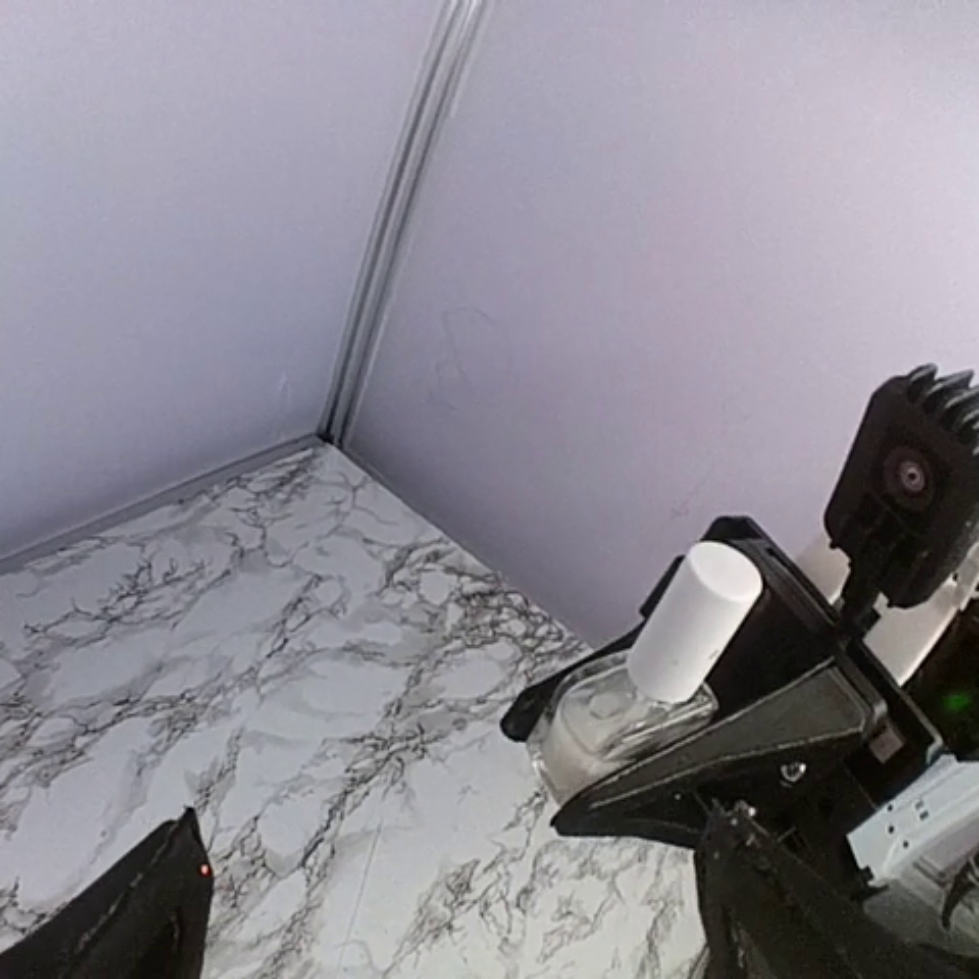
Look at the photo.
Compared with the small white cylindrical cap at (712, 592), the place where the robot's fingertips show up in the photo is lower.
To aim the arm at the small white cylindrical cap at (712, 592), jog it 4.5 cm to the right and 2.5 cm up.
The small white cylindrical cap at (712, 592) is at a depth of 11.4 cm.
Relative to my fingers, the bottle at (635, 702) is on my right.
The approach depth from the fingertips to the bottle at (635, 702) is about 4.4 cm.
